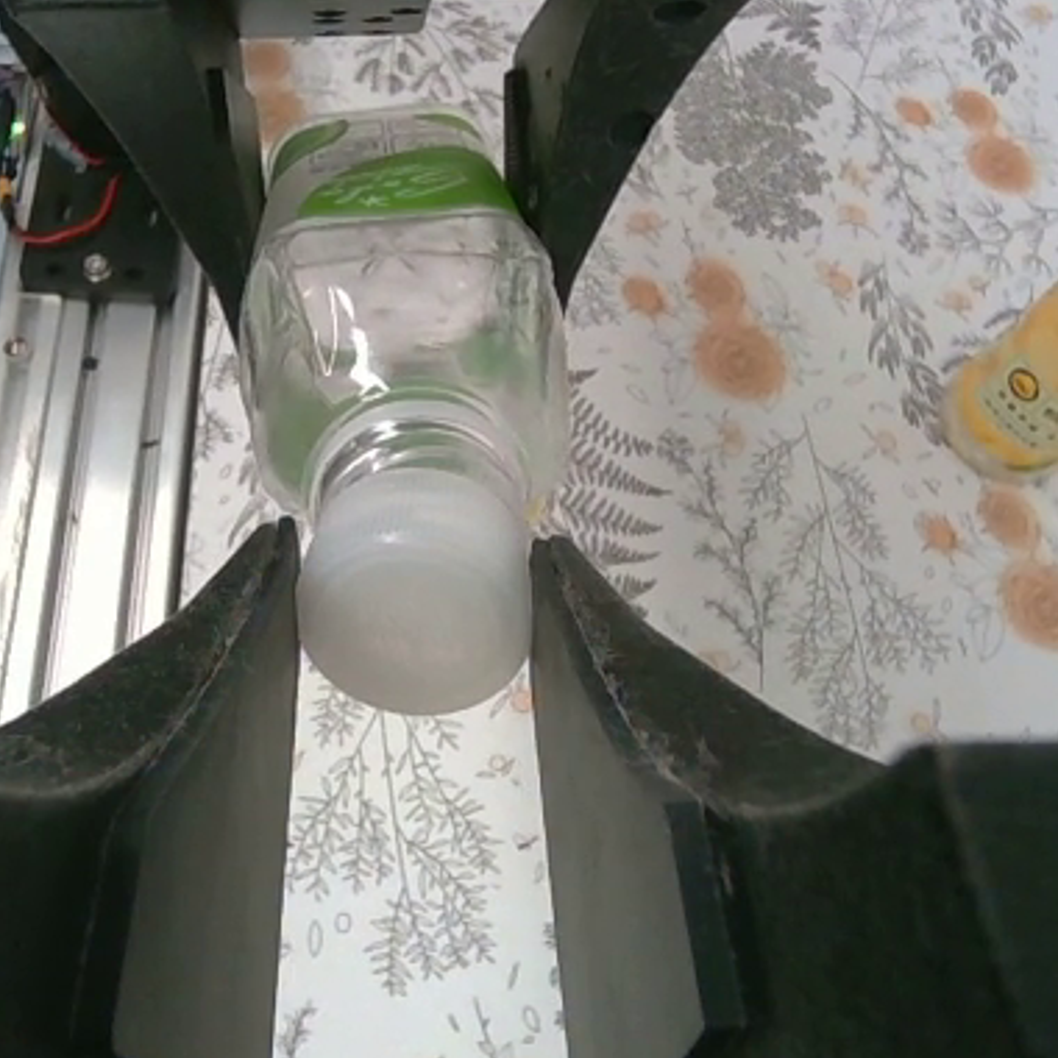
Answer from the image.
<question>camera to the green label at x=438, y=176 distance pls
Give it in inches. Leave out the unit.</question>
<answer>7.9</answer>
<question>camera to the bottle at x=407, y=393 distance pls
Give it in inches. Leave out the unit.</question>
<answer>6.5</answer>
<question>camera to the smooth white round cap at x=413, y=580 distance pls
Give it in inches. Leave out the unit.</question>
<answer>5.3</answer>
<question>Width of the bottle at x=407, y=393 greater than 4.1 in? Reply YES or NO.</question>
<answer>NO</answer>
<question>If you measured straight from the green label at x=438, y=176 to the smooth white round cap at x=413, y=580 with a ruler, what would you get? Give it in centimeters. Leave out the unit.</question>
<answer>9.2</answer>
